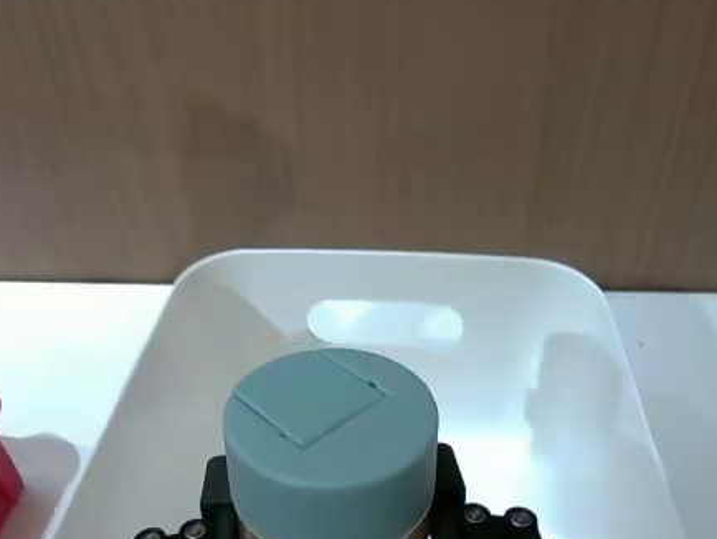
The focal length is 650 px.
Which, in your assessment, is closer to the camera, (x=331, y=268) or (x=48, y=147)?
(x=331, y=268)

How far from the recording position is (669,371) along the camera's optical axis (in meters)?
0.413

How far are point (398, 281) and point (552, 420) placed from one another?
106 mm

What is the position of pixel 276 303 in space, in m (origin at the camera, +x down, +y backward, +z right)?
(0.018, -0.337, -0.043)

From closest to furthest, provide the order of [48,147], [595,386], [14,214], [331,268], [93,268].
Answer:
[595,386], [331,268], [48,147], [14,214], [93,268]

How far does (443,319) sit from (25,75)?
0.295m

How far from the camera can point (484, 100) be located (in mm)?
387

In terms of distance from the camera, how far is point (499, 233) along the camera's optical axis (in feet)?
1.472

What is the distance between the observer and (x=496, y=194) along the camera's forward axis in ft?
1.408

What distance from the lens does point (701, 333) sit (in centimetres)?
43.5

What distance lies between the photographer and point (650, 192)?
0.422 m

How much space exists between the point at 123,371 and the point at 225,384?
0.116 metres

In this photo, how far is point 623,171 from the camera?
413 millimetres

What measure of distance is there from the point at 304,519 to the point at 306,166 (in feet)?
1.054

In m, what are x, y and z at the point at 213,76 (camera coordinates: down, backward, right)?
(-0.116, -0.386, -0.087)

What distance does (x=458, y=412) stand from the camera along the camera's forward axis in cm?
36.6

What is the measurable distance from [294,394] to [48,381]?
341 mm

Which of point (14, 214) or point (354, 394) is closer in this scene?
point (354, 394)

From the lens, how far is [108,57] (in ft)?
1.249

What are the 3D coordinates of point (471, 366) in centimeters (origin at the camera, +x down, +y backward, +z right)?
(5.1, -35.0, 5.9)

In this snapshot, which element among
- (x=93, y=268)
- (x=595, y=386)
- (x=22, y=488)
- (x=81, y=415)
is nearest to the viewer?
(x=595, y=386)

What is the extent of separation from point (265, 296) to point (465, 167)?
0.534 feet

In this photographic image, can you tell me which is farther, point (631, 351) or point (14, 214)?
point (14, 214)
